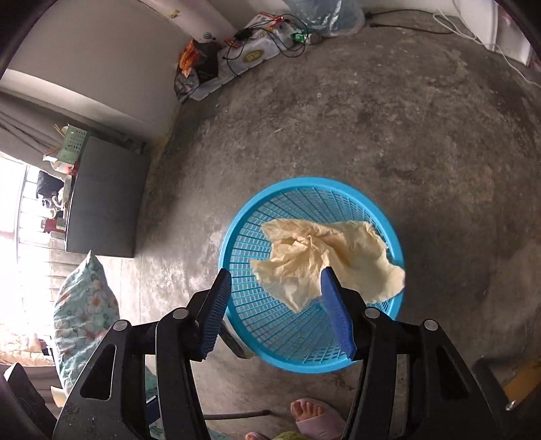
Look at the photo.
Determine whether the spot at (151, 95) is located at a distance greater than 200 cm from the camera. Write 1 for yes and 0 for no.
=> 0
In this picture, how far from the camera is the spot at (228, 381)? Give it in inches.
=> 20.4 in.
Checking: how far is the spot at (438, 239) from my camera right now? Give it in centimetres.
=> 33.0 cm.
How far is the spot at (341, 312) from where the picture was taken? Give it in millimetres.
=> 81 mm.
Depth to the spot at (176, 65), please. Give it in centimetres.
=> 79.4 cm.
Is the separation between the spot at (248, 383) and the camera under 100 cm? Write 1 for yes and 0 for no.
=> 1
